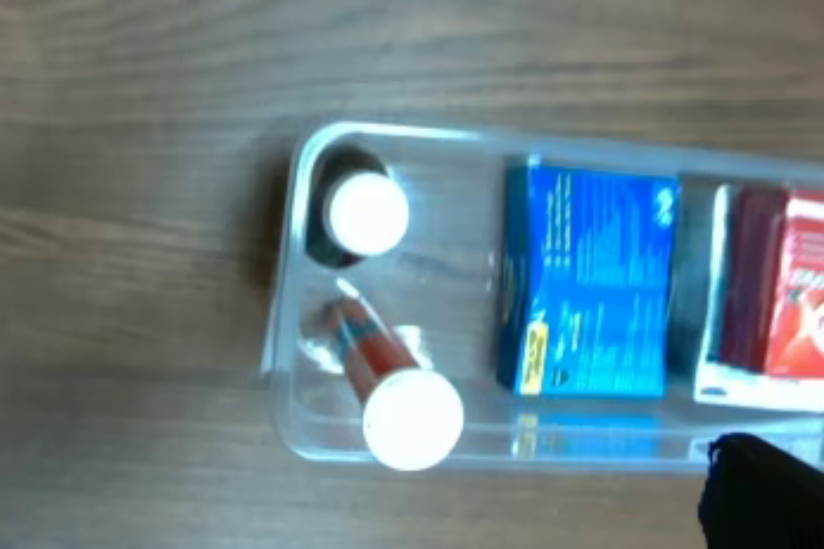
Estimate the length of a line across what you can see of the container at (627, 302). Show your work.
Real size ≈ 16.5 cm
Opposite edges: (617, 472), (638, 144)
Apparent size = √((638 - 617)² + (472 - 144)²) = 329 px
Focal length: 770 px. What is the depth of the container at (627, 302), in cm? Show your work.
Distance = focal length × real size / apparent size = 770 × 16.5 / 329 = 38.6 cm
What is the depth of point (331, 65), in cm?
39.3
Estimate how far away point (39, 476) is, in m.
0.370
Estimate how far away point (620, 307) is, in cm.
37.8
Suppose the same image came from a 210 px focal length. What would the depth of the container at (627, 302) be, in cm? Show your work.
Distance = focal length × real size / apparent size = 210 × 16.5 / 329 = 10.5 cm
